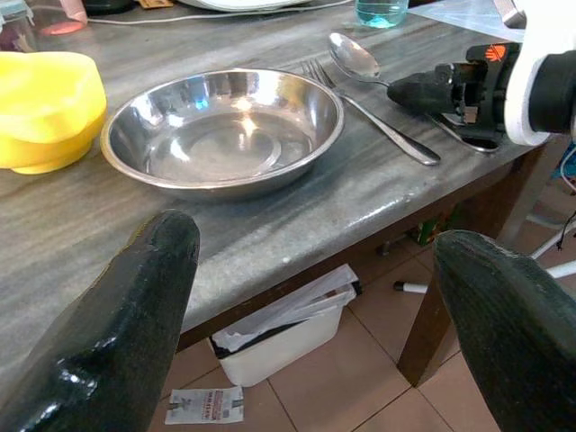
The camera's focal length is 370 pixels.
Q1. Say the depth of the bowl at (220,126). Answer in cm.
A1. Somewhere near 27.6 cm.

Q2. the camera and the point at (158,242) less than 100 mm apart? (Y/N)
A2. Y

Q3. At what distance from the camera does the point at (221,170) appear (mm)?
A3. Estimated at 249 mm.

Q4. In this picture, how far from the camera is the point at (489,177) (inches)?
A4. It's 10.2 in away.

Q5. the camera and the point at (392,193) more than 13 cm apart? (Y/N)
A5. Y

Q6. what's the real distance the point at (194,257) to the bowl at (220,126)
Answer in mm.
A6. Roughly 196 mm.

